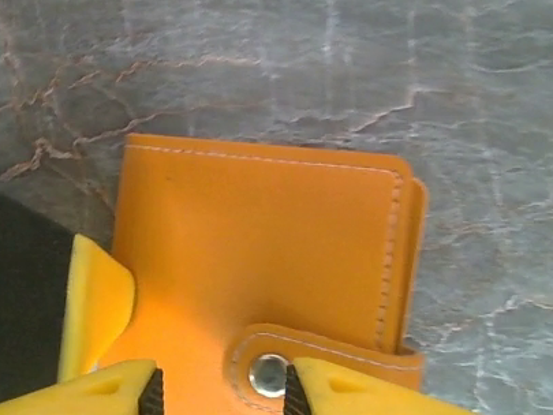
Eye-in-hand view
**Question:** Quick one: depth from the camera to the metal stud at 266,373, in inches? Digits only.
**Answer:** 5.0

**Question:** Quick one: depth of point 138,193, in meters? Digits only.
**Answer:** 0.137

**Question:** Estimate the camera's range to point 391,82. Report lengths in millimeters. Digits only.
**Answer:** 143

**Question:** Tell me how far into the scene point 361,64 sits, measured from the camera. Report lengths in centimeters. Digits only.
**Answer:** 14.3

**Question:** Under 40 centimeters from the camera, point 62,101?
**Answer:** yes

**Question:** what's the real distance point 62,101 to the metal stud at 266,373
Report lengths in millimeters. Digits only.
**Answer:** 95

